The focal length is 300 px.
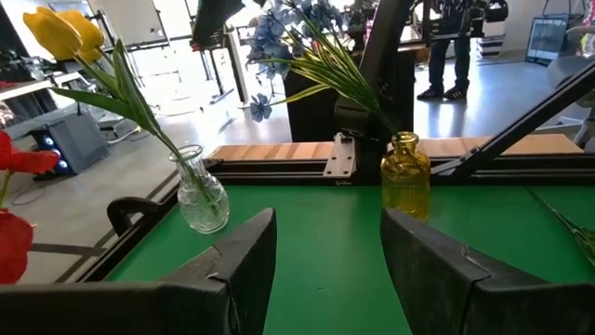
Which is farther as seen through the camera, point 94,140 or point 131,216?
point 94,140

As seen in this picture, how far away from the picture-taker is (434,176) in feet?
1.607

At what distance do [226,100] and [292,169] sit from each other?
4124 millimetres

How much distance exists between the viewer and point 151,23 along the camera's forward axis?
442.4 centimetres

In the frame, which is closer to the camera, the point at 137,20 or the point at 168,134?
the point at 168,134

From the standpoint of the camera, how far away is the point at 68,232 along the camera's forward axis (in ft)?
6.762

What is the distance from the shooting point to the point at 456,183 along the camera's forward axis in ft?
1.584

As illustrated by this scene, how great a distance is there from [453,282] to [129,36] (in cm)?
552.5

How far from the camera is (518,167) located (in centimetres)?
49.0

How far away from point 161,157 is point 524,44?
458.3 cm

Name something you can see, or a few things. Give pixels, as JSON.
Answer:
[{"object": "clear vase", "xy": [202, 194]}]

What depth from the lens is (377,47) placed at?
18.18 inches

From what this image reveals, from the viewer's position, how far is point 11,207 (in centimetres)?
250.2

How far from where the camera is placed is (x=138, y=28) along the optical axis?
14.574 feet

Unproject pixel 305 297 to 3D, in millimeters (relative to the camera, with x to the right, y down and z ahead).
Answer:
(5, 146, 347)

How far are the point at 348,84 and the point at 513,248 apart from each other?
291mm

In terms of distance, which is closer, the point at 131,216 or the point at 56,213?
the point at 131,216

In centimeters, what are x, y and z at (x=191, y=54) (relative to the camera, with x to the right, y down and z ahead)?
(-170.0, -179.5, 464.5)
